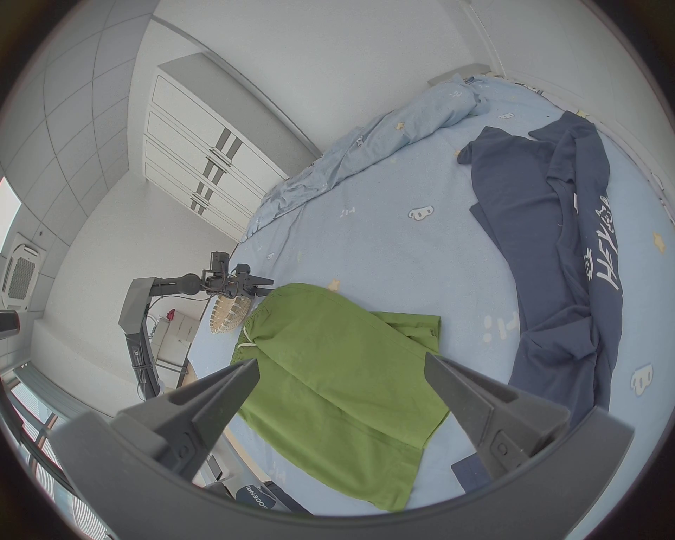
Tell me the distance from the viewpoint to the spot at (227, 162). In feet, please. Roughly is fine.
4 feet
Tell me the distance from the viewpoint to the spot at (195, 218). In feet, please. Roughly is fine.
7 feet
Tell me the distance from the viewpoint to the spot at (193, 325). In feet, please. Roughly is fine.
9 feet
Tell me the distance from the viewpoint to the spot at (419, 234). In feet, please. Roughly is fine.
1 foot
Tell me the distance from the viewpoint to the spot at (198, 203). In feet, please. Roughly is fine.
6 feet
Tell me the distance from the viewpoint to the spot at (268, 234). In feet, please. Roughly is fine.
3 feet
